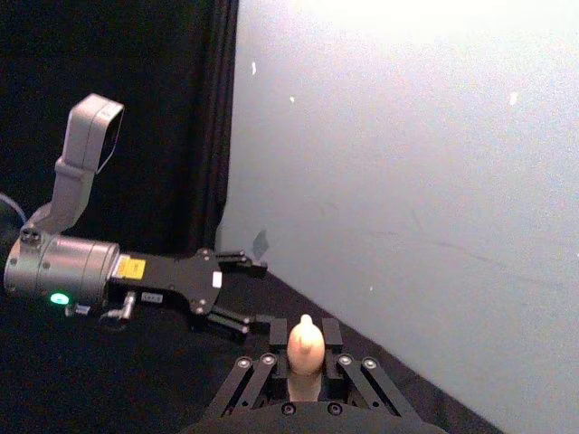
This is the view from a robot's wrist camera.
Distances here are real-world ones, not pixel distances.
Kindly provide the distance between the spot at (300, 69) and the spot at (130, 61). 41.8 cm
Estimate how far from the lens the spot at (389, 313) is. 51.8 cm
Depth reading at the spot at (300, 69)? 69.5 cm
